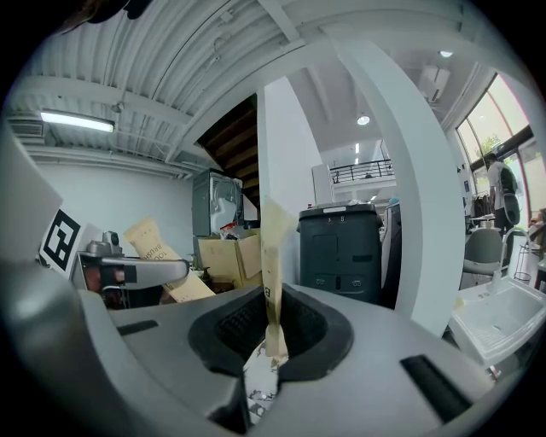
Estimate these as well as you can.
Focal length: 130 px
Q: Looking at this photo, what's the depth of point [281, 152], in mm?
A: Looking through the camera, point [281, 152] is about 1091 mm away.
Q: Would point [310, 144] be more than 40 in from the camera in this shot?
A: Yes.
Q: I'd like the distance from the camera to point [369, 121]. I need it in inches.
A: The z-distance from the camera to point [369, 121] is 142.7 in.
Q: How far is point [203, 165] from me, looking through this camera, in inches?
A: The range from the camera to point [203, 165] is 98.4 in.
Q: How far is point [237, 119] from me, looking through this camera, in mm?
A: The depth of point [237, 119] is 1430 mm.
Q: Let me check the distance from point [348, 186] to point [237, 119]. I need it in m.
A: The distance from point [348, 186] to point [237, 119] is 4.975 m.
